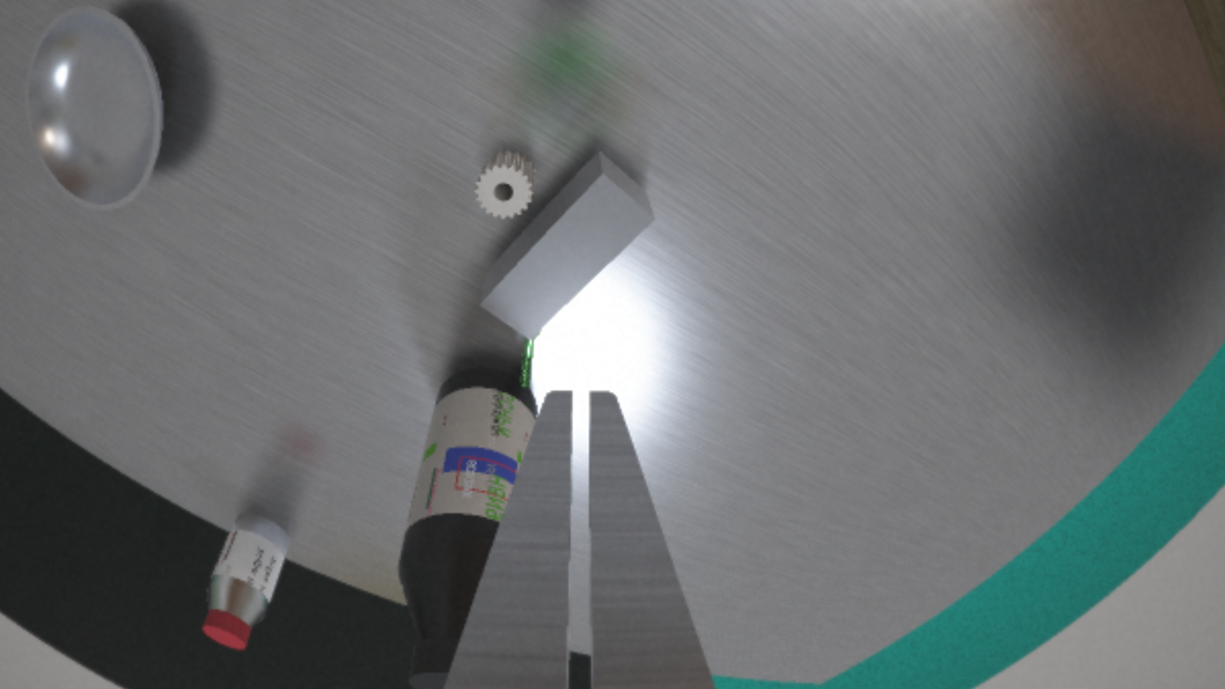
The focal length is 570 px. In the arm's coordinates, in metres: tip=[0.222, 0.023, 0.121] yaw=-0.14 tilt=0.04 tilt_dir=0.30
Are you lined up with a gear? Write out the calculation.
Gear: at (504, 195)
Going straight down, the gripper lands at: (575, 225)
Gap right in the image ≈ -0.027 m
Gap up in the image ≈ 0.004 m
Image right, in the arm's axes = (cos(yaw), sin(yaw)) = (cos(-0.14), sin(-0.14)) = (0.990, -0.140)
Image up, in the arm's axes = (-sin(yaw), cos(yaw)) = (0.140, 0.990)
Move = gap right × image right + gap up × image up = -0.027 × (0.990, -0.140) + 0.004 × (0.140, 0.990) = (-0.026, 0.008) m
Goal = tip + move = (0.222, 0.023) + (-0.026, 0.008) = (0.196, 0.031) m
Distance to move = √((-0.026)² + 0.008²) = 0.027 m
Lined up (within 0.02 m)? 0.027 ≥ 0.02, so no
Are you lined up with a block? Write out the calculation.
Block: at (567, 246)
Going straight down, the gripper lands at: (575, 225)
Gap right in the image ≈ -0.003 m
Gap up in the image ≈ -0.008 m
Image right, in the arm's axes = (cos(yaw), sin(yaw)) = (cos(-0.14), sin(-0.14)) = (0.990, -0.140)
Image up, in the arm's axes = (-sin(yaw), cos(yaw)) = (0.140, 0.990)
Move = gap right × image right + gap up × image up = -0.003 × (0.990, -0.140) + (-0.008) × (0.140, 0.990) = (-0.004, -0.007) m
Goal = tip + move = (0.222, 0.023) + (-0.004, -0.007) = (0.218, 0.016) m
Distance to move = √((-0.004)² + (-0.007)²) = 0.008 m
Lined up (within 0.02 m)? 0.008 < 0.02, so yes
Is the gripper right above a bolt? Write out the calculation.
Bolt: at (528, 360)
Going straight down, the gripper lands at: (575, 225)
Gap right in the image ≈ -0.021 m
Gap up in the image ≈ -0.077 m
Image right, in the arm's axes = (cos(yaw), sin(yaw)) = (cos(-0.14), sin(-0.14)) = (0.990, -0.140)
Image up, in the arm's axes = (-sin(yaw), cos(yaw)) = (0.140, 0.990)
Move = gap right × image right + gap up × image up = -0.021 × (0.990, -0.140) + (-0.077) × (0.140, 0.990) = (-0.032, -0.073) m
Goal = tip + move = (0.222, 0.023) + (-0.032, -0.073) = (0.190, -0.050) m
Distance to move = √((-0.032)² + (-0.073)²) = 0.080 m
Lined up (within 0.02 m)? 0.080 ≥ 0.02, so no
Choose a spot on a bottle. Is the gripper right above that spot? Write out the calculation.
Bottle: at (459, 510)
Going straight down, the gripper lands at: (575, 225)
Gap right in the image ≈ -0.042 m
Gap up in the image ≈ -0.086 m
Image right, in the arm's axes = (cos(yaw), sin(yaw)) = (cos(-0.14), sin(-0.14)) = (0.990, -0.140)
Image up, in the arm's axes = (-sin(yaw), cos(yaw)) = (0.140, 0.990)
Move = gap right × image right + gap up × image up = -0.042 × (0.990, -0.140) + (-0.086) × (0.140, 0.990) = (-0.054, -0.079) m
Goal = tip + move = (0.222, 0.023) + (-0.054, -0.079) = (0.168, -0.056) m
Distance to move = √((-0.054)² + (-0.079)²) = 0.096 m
Lined up (within 0.02 m)? 0.096 ≥ 0.02, so no
